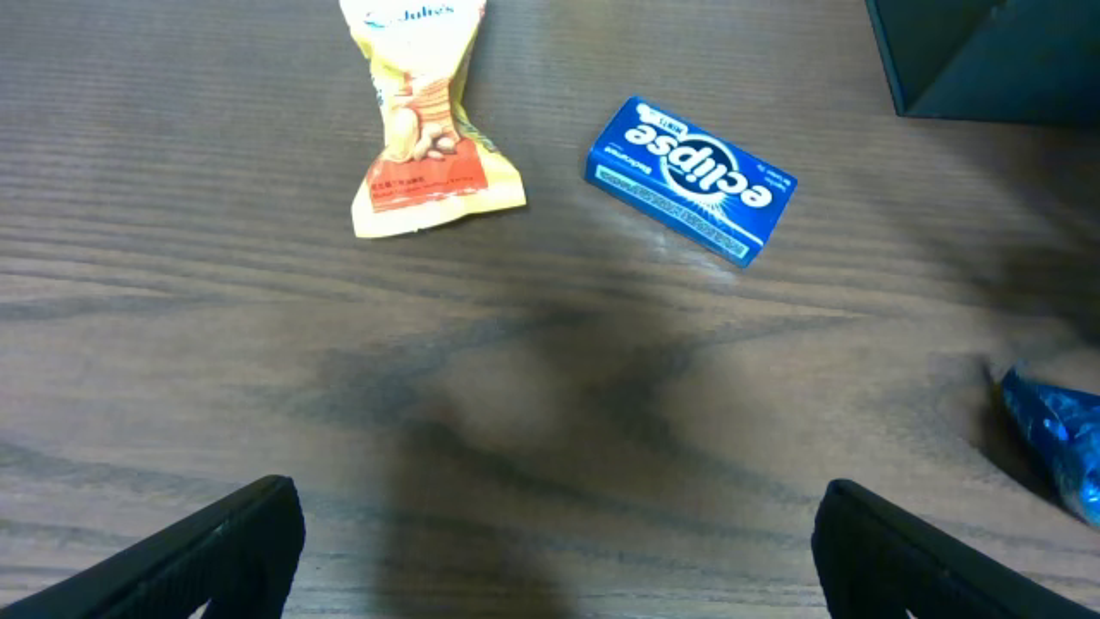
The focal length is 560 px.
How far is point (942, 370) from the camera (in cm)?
21.3
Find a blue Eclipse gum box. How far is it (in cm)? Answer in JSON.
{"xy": [671, 169], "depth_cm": 21.6}
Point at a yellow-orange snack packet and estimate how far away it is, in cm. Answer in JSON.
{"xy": [440, 174], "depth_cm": 21.0}
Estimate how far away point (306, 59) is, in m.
0.259
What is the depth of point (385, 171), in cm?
21.3
